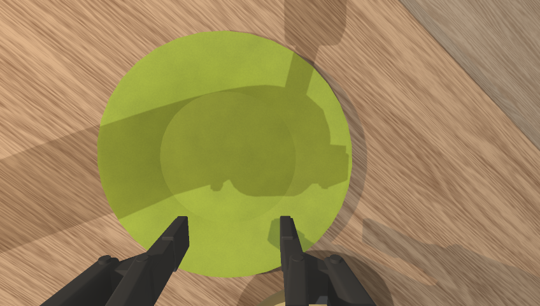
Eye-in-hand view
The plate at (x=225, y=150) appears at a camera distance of 0.230 m.
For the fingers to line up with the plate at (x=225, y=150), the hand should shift 0.014 m left.
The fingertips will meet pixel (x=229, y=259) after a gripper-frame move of 0.012 m left, 0.052 m down and 0.059 m forward.
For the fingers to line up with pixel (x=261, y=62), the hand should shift 0.014 m right.
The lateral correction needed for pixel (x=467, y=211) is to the right.
